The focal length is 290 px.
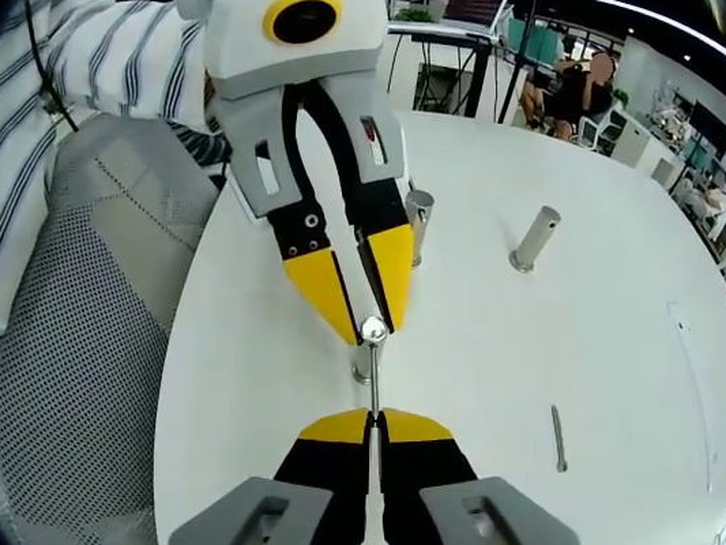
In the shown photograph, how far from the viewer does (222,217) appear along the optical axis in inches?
10.56

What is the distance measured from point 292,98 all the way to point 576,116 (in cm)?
237.2

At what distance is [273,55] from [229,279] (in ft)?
0.587

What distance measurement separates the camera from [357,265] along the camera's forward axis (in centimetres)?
23.5

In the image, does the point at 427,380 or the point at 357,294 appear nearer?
the point at 427,380

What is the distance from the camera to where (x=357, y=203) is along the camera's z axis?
0.121m

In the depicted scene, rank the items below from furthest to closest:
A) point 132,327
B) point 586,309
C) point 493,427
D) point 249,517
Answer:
1. point 586,309
2. point 132,327
3. point 493,427
4. point 249,517

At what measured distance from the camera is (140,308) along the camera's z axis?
0.642ft

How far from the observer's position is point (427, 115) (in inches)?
18.23

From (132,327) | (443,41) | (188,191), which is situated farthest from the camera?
(443,41)

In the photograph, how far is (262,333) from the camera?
0.632 feet

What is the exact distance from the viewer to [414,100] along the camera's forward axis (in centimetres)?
176.9

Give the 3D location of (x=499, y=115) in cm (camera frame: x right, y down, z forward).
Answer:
(92.0, -107.5, 159.1)

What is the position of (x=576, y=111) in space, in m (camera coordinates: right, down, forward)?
(1.592, -1.225, 1.452)

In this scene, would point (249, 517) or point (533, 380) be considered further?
point (533, 380)

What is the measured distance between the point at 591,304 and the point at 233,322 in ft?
1.070

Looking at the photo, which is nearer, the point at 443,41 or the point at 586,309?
the point at 586,309

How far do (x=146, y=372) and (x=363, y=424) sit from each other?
20.1 cm

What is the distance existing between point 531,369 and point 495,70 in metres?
2.010

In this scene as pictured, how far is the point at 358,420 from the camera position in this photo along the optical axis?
0.328ft

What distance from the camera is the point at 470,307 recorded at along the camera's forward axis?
214 millimetres

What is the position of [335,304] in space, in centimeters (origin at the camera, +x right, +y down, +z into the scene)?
(-1.1, 1.3, 12.0)

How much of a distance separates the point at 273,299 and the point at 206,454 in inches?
4.88
